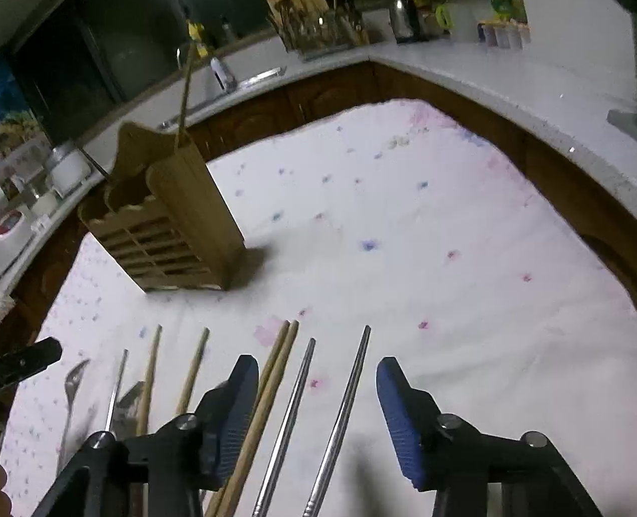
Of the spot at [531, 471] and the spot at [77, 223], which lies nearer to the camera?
the spot at [531, 471]
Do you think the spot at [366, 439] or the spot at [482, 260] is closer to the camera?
the spot at [366, 439]
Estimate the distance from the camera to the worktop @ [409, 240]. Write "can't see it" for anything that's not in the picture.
24.8 centimeters
